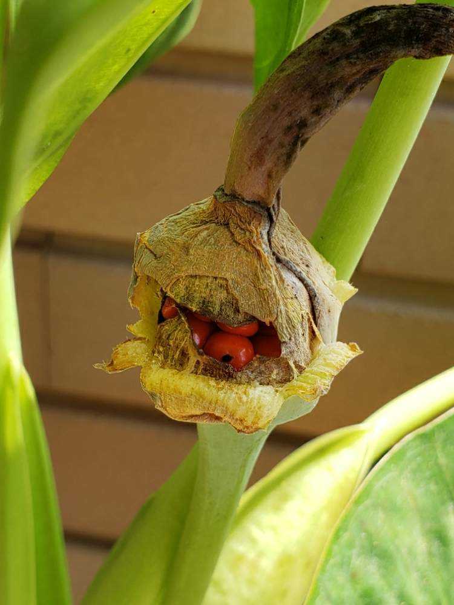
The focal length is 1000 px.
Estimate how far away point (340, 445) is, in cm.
29.5
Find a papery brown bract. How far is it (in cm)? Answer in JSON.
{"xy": [231, 293], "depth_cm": 20.2}
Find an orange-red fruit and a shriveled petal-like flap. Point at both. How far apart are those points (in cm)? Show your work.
Orange-red fruit: pixel (230, 349), depth ≈ 20.6 cm
Shriveled petal-like flap: pixel (210, 399), depth ≈ 20.3 cm
Difference in the image plane ≈ 1.1 cm
Depth difference = 20.6 - 20.3 = 0.3 cm
Straight-line distance = √(difference in the image plane² + depth difference²) = √(1.1² + 0.3²) = 1.1 cm
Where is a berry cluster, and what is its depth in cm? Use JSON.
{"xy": [227, 337], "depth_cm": 20.7}
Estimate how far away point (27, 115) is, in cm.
17.3
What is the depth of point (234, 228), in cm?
20.4
